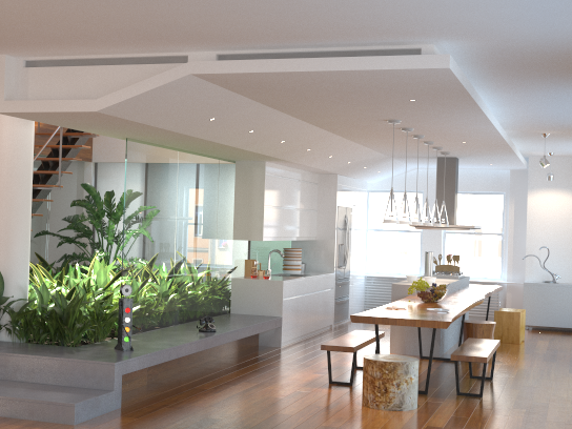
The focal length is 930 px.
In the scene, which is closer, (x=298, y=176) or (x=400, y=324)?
(x=400, y=324)

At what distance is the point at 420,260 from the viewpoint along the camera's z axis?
16.1 metres

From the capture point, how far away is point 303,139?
1022 cm

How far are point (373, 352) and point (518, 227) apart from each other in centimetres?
527

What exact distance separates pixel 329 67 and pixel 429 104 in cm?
178

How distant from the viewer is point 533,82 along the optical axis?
25.0 feet

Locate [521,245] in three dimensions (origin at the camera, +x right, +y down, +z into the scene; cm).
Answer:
(384, 51, 1541)

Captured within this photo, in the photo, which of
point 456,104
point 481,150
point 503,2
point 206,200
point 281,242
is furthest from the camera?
point 281,242

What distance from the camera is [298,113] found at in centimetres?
861

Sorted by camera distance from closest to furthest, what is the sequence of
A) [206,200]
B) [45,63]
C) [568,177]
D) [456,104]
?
[45,63]
[456,104]
[206,200]
[568,177]

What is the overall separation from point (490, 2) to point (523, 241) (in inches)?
428

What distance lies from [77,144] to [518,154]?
19.6ft

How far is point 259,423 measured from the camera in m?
6.97

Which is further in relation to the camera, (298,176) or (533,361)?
(298,176)

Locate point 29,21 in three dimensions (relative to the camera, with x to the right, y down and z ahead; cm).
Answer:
(-160, -121, 579)

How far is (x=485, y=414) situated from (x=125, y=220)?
3.70m

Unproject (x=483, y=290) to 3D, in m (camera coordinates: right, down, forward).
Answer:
(2.62, 1.02, 12.52)

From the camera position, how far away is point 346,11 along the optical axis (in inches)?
208

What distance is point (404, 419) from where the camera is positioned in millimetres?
7341

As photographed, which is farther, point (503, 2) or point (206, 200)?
point (206, 200)

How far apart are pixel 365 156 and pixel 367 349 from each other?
2.78 metres

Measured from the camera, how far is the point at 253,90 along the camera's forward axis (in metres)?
7.27

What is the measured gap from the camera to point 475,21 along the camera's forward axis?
5.47 m
